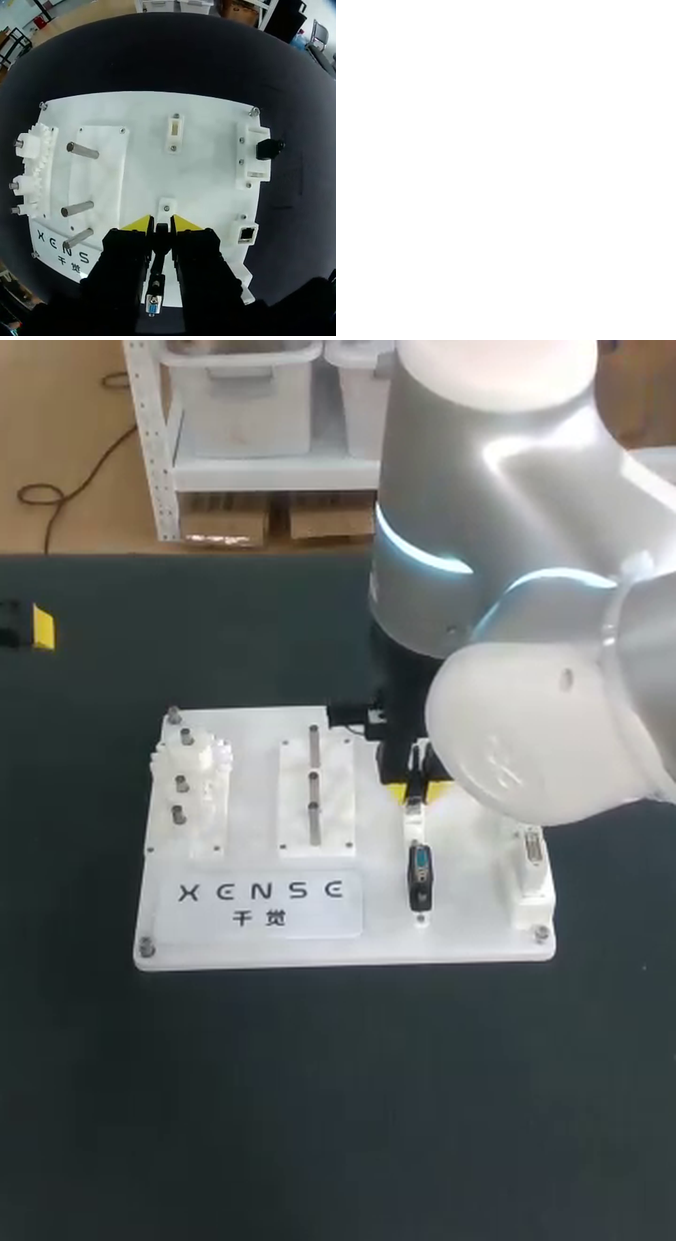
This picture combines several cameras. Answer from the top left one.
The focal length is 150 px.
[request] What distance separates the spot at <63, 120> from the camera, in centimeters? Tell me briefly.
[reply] The distance from the camera to the spot at <63, 120> is 14.5 centimeters.
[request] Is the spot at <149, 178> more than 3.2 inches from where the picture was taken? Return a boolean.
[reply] true
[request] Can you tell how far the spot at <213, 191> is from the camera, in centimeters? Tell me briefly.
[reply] The distance from the camera to the spot at <213, 191> is 13.4 centimeters.
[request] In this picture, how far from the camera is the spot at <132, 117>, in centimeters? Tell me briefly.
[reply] From the lens, the spot at <132, 117> is about 14.1 centimeters away.
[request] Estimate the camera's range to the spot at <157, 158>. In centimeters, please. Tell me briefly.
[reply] The camera is separated from the spot at <157, 158> by 13.8 centimeters.
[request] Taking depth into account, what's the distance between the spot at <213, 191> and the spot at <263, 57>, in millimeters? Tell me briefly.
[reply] The 3D distance between the spot at <213, 191> and the spot at <263, 57> comes to 232 millimeters.
